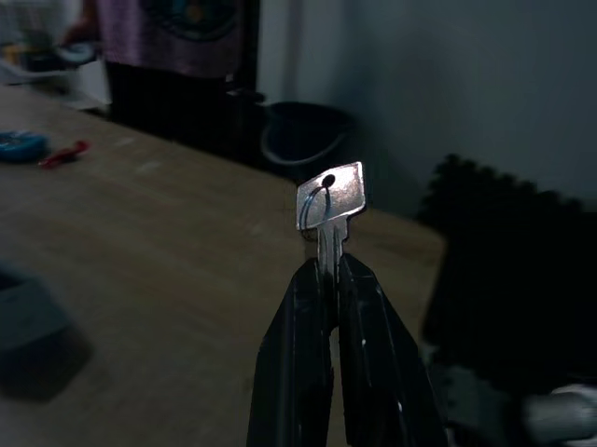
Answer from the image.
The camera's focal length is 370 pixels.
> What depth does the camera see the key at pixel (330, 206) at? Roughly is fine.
123 millimetres.
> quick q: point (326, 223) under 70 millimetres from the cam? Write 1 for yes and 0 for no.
0
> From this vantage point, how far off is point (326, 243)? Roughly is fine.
112 millimetres.
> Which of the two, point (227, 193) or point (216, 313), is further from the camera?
Point (227, 193).
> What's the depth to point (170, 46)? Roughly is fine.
905 millimetres.
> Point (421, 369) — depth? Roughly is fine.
69 millimetres.
